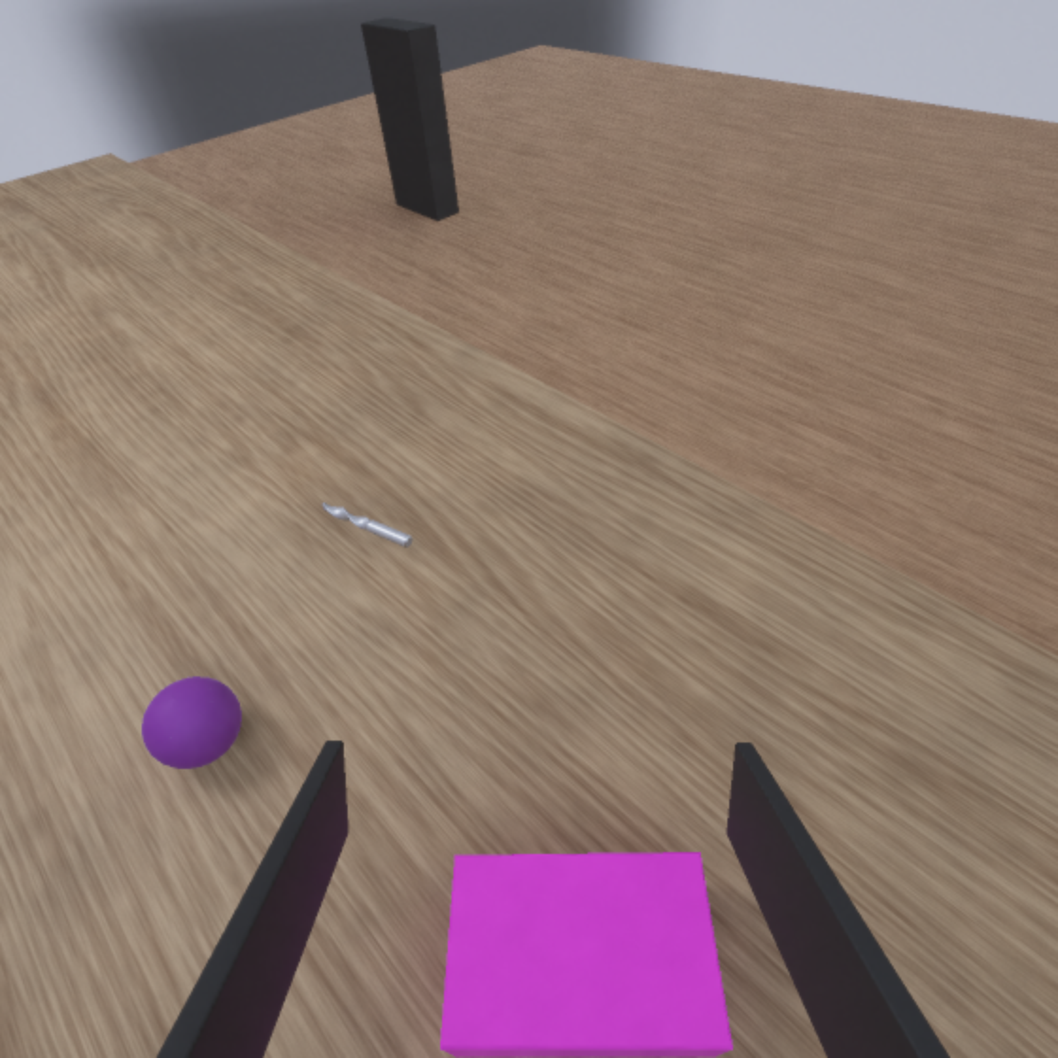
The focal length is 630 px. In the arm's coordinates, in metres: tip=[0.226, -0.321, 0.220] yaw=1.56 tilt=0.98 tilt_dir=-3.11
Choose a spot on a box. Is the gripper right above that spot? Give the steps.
Box: at (582, 958)
Where the gripper would land, going straight down: (556, 942)
Error right in the picture ~ 0.009 m
Error up in the picture ~ -0.005 m
Picture right, in the arm's axes = (cos(yaw), sin(yaw)) = (cos(1.56), sin(1.56)) = (0.011, 1.000)
Picture up, in the arm's axes = (-sin(yaw), cos(yaw)) = (-1.000, 0.011)
Move = error right * picture right + error up * picture up = 0.009 * (0.011, 1.000) + (-0.005) * (-1.000, 0.011) = (0.005, 0.009) m
Target = tip + move = (0.226, -0.321) + (0.005, 0.009) = (0.231, -0.312) m
Distance to move = sqrt(0.005**2 + 0.009**2) = 0.010 m
Lined up (within 0.02 m)? 0.010 < 0.02, so yes
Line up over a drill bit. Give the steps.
Drill bit: at (371, 526)
Where the gripper would land, going straight down: (556, 942)
Error right in the picture ~ -0.103 m
Error up in the picture ~ 0.220 m
Picture right, in the arm's axes = (cos(yaw), sin(yaw)) = (cos(1.56), sin(1.56)) = (0.011, 1.000)
Picture up, in the arm's axes = (-sin(yaw), cos(yaw)) = (-1.000, 0.011)
Move = error right * picture right + error up * picture up = -0.103 * (0.011, 1.000) + 0.220 * (-1.000, 0.011) = (-0.221, -0.101) m
Target = tip + move = (0.226, -0.321) + (-0.221, -0.101) = (0.005, -0.422) m
Distance to move = sqrt((-0.221)**2 + (-0.101)**2) = 0.243 m
Lined up before the move (within 0.02 m)? 0.243 >= 0.02, so no
